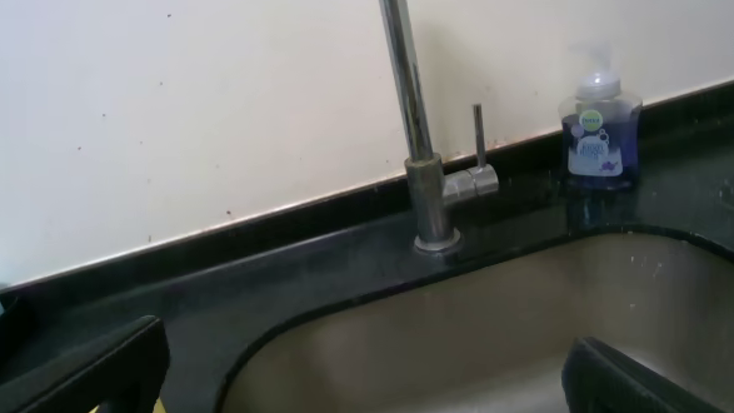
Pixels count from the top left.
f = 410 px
distance camera to the surface at (360, 49): 0.47 m.
distance camera to the surface at (88, 184): 0.47 m.
distance camera to the surface at (423, 14): 0.48 m.
